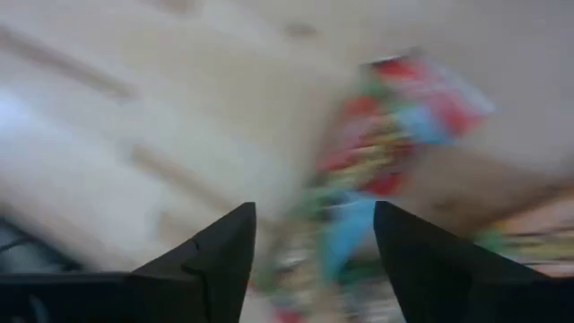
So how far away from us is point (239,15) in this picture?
About 12.3 centimetres from the camera.
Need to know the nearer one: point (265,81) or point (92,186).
Point (265,81) is in front.
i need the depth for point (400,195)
Roughly 12.5 centimetres.
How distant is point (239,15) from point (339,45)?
My estimate is 4.5 centimetres.
